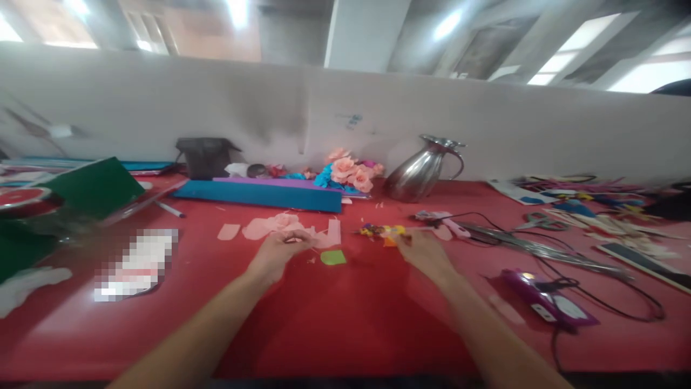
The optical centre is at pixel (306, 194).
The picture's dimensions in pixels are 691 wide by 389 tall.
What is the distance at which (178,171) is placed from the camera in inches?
24.31

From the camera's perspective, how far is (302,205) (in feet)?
1.659

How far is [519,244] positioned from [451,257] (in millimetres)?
226

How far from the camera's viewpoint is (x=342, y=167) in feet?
1.665

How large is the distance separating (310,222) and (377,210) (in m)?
0.214

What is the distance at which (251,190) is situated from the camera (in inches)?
19.75

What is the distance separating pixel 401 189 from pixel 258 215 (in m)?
0.475

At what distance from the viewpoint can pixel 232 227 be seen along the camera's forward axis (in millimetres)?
417

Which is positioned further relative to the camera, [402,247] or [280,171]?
[280,171]

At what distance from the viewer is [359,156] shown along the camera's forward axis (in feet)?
1.990

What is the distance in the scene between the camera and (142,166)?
57.0 cm

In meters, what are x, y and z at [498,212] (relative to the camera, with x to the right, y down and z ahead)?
(0.634, 0.080, 0.560)

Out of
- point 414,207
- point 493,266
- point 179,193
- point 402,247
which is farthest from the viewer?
point 414,207

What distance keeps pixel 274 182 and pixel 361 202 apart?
300 millimetres

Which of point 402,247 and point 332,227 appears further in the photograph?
point 332,227

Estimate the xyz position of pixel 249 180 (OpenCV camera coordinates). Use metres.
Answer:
(-0.195, -0.061, 0.579)

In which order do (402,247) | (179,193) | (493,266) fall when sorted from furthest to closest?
(179,193), (493,266), (402,247)

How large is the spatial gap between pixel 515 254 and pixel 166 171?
1053mm

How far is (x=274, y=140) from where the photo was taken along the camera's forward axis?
56.9 cm

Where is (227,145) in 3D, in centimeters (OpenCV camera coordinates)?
(-26.5, -21.5, 56.5)

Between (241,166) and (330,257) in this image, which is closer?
(330,257)

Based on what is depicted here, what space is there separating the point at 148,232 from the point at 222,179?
29.4 centimetres

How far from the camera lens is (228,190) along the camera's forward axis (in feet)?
1.639
